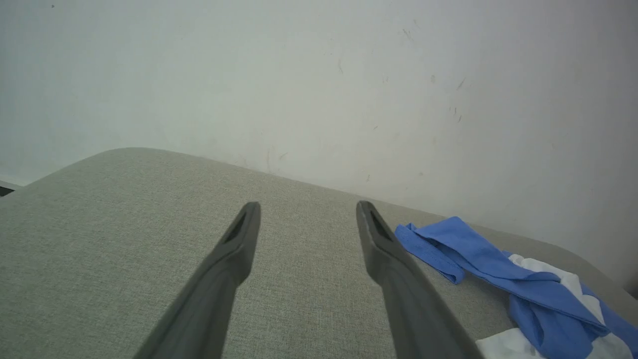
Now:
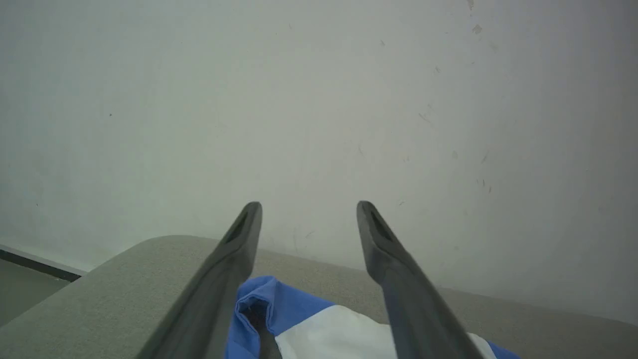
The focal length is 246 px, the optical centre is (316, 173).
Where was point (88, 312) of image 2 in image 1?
[51, 208]
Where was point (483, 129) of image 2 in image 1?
[463, 54]
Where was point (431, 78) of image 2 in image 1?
out of view
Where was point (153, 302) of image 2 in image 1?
[122, 200]
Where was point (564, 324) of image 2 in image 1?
[505, 236]
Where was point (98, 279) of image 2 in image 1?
[58, 181]
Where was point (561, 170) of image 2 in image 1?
[527, 103]
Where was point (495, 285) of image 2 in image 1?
[450, 208]
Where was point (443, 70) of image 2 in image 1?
out of view
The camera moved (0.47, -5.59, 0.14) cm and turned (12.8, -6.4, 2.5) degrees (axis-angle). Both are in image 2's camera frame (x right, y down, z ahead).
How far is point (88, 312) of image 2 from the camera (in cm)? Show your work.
Same point in image 1: (51, 208)
Lens distortion: too large to triangulate
Depth by eye ≈ 29.2 cm
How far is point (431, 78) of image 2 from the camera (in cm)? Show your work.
Same point in image 1: out of view, so can't triangulate
Depth by eye ≈ 49.6 cm
